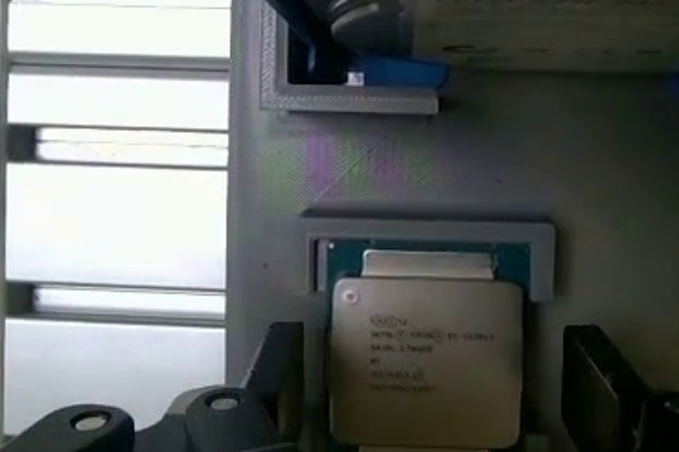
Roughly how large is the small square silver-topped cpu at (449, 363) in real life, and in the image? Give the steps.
Real size ≈ 4.1 cm
Endpoints: (329, 360), (521, 365)
Size in pixels = sqrt((521 - 329)^2 + (365 - 360)^2) = 192 px
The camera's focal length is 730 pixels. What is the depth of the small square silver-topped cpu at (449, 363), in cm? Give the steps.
Depth = focal length * real size / size in pixels = 730 * 4.1 / 192 = 15.6 cm
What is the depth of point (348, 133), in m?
0.167
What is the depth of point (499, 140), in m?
0.167
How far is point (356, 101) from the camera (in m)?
0.129
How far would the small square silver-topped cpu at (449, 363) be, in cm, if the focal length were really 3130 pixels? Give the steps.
Depth = focal length * real size / size in pixels = 3130 * 4.1 / 192 = 66.8 cm
